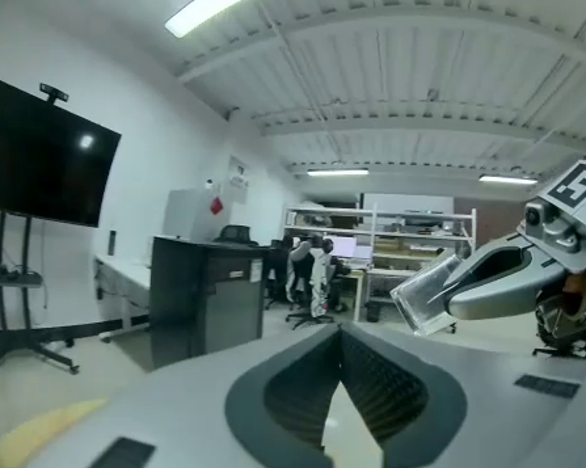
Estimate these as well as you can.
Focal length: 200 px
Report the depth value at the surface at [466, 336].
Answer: Approx. 8.6 feet
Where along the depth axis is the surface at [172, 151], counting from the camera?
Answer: Approx. 10.5 feet
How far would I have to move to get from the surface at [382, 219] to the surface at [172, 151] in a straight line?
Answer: Approx. 18.3 feet
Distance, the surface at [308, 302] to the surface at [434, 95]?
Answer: Approx. 14.7 feet
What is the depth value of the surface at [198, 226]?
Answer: Approx. 9.7 feet
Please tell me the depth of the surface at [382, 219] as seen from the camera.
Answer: Approx. 18.7 feet
